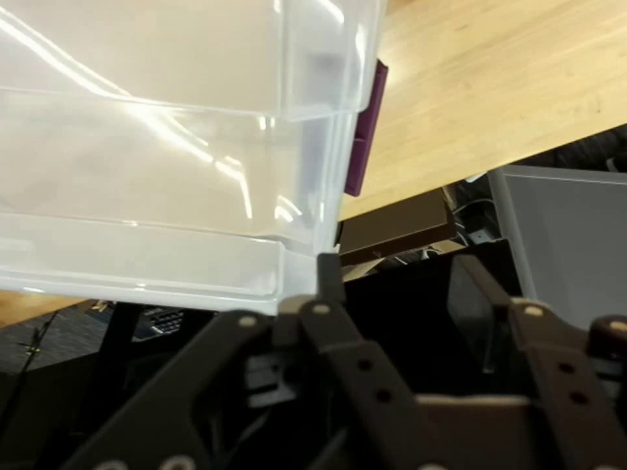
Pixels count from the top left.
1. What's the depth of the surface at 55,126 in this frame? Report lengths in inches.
The surface at 55,126 sits about 8.9 inches away.
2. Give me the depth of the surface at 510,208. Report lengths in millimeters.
Its depth is about 1338 millimeters.
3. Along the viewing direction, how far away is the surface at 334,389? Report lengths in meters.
I'd estimate 0.096 meters.
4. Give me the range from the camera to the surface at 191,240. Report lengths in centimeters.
Somewhere near 29.3 centimeters.
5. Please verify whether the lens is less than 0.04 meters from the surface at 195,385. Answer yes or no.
no
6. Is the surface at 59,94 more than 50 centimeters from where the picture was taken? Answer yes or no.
no
